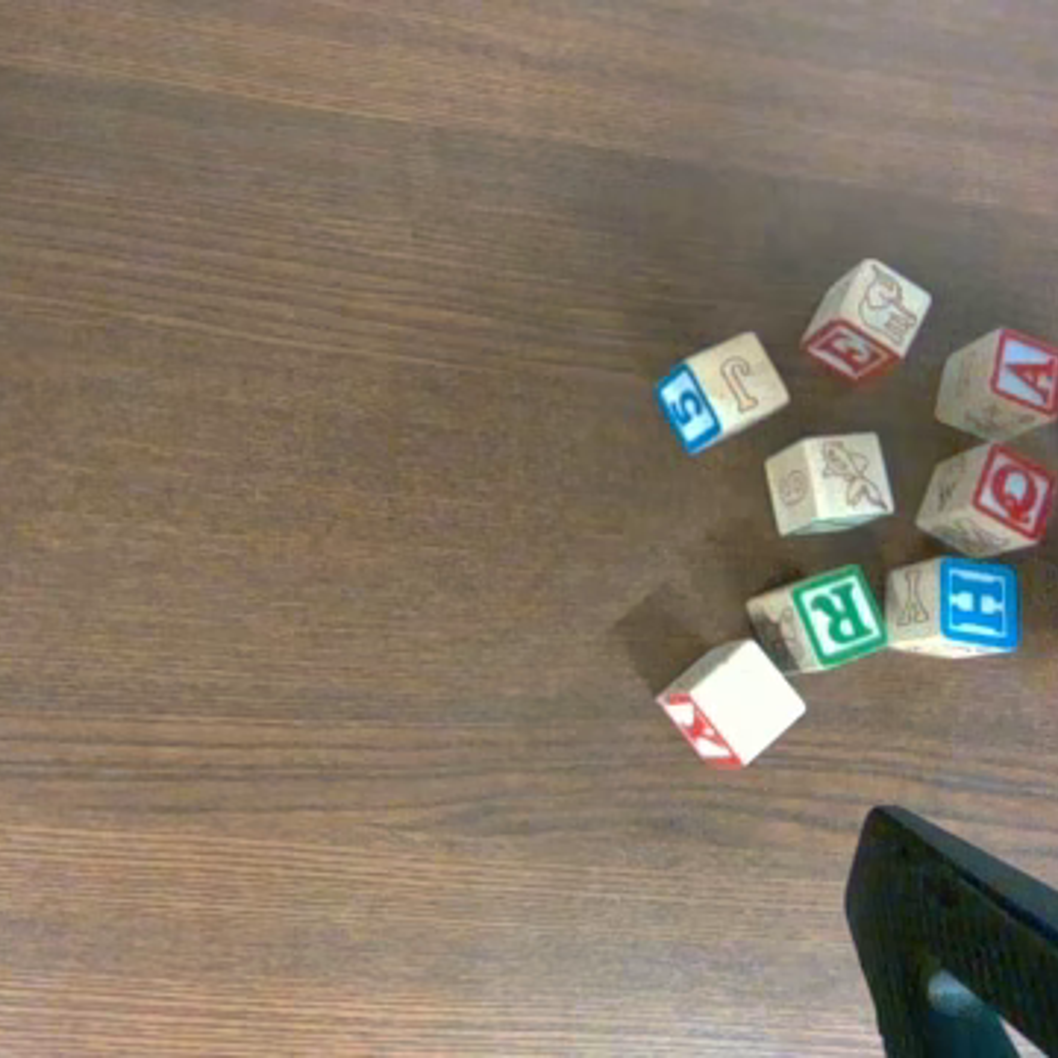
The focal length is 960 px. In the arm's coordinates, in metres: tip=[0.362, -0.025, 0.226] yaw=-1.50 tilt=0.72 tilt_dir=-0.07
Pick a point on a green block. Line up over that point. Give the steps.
Green block: at (836, 603)
Going straight down, the gripper lands at: (299, 806)
Error right in the picture ≈ 0.182 m
Error up in the picture ≈ 0.069 m
Picture right, in the arm's axes = (cos(yaw), sin(yaw)) = (cos(-1.50), sin(-1.50)) = (0.071, -0.997)
Picture up, in the arm's axes = (-sin(yaw), cos(yaw)) = (0.997, 0.071)
Move = error right · picture right + error up · picture up = 0.182 · (0.071, -0.997) + 0.069 · (0.997, 0.071) = (0.082, -0.177) m
Goal = tip + move = (0.362, -0.025) + (0.082, -0.177) = (0.444, -0.202) m
Distance to move = √(0.082² + (-0.177)²) = 0.195 m
Lined up already (within 0.02 m)? 0.195 ≥ 0.02, so no
